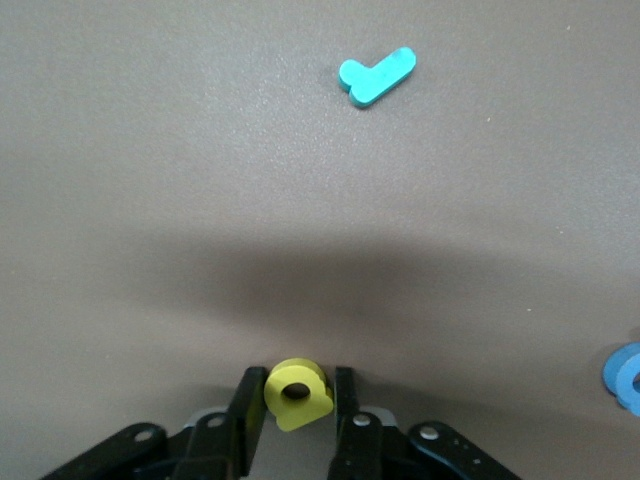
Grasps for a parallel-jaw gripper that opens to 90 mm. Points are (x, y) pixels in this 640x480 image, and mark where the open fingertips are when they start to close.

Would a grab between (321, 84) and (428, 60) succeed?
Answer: Yes

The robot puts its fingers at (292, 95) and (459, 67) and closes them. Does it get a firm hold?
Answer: Yes

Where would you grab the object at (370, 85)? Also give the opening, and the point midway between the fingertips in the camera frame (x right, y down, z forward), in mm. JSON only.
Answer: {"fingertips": [[363, 30], [390, 133]], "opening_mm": 37, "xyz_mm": [20, -59, 140]}

